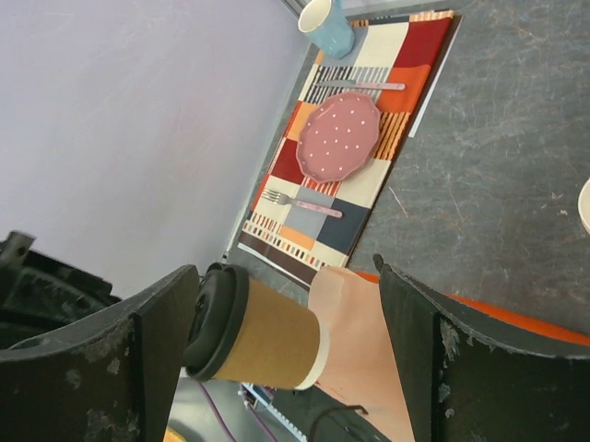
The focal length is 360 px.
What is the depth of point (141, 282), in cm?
82.1
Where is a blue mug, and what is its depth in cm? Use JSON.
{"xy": [324, 23], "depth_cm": 70.0}
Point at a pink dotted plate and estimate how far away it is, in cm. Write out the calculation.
Position in the image: (338, 137)
Edges: (315, 181), (363, 94)
Span in the image = sqrt((363 - 315)^2 + (181 - 94)^2) = 99 px
True span: about 19.5 cm
Distance from the camera = focal length * true span / span in the image = 360 * 19.5 / 99 = 70.9 cm
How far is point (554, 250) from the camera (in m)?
0.46
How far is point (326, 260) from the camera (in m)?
0.68
